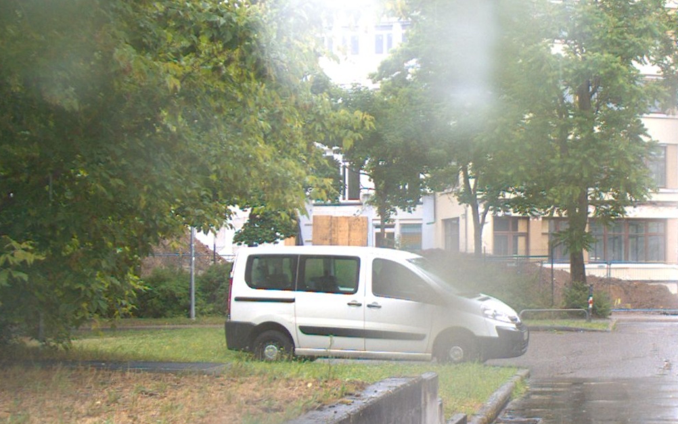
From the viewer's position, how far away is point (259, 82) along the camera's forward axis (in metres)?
8.16

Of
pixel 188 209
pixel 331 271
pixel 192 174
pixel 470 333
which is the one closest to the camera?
pixel 192 174

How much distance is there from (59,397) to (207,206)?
3.33m

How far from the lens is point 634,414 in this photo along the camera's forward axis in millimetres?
11903

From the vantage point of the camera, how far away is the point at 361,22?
7777 mm

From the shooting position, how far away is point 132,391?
703 centimetres

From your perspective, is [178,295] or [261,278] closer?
[261,278]

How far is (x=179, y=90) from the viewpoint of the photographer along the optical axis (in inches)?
314

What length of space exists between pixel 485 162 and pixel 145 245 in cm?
2547

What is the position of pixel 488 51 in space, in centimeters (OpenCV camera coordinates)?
(547, -556, 3982)

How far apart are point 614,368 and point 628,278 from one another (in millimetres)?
47427

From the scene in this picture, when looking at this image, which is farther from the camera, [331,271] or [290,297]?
[331,271]

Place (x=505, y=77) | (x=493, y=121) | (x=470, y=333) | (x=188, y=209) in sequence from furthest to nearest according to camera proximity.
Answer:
(x=505, y=77), (x=493, y=121), (x=470, y=333), (x=188, y=209)

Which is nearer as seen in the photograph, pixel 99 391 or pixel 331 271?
pixel 99 391

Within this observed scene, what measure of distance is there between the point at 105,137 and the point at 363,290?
30.2 feet

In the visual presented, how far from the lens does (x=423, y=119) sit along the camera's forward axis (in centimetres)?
3511

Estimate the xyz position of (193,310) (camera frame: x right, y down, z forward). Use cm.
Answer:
(-430, 279, 3268)

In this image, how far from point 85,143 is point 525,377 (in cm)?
865

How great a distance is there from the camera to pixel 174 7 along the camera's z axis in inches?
292

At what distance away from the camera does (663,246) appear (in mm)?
63302

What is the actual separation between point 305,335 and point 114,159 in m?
9.71

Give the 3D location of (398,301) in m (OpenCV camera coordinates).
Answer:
(0.92, 1.33, 16.88)

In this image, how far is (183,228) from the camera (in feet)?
30.0
